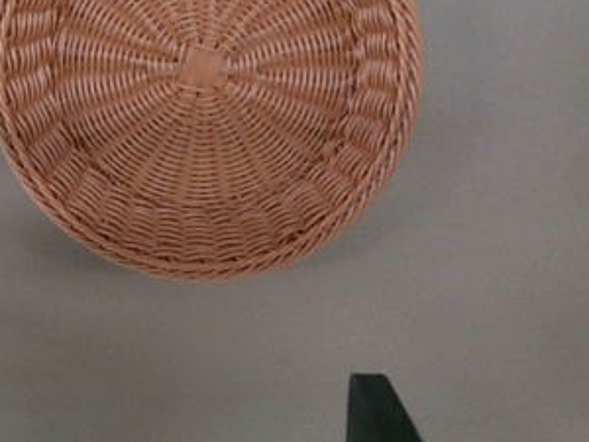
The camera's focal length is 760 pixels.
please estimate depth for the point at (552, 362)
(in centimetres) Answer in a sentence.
The distance from the camera to the point at (552, 362) comes out to 66.1cm.

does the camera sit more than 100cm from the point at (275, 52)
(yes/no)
no

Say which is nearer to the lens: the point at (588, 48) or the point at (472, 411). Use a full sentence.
Of the point at (588, 48) and the point at (472, 411), the camera is closer to the point at (588, 48).

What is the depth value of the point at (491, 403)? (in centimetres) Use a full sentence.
The range from the camera to the point at (491, 403) is 66.8cm.

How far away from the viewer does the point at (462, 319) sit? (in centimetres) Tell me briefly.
The scene depth at the point at (462, 319) is 64.1cm.

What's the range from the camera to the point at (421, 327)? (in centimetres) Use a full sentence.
Seen from the camera, the point at (421, 327) lies at a depth of 63.9cm.

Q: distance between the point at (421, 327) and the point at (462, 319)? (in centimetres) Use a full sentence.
Taking depth into account, the point at (421, 327) and the point at (462, 319) are 3.3cm apart.

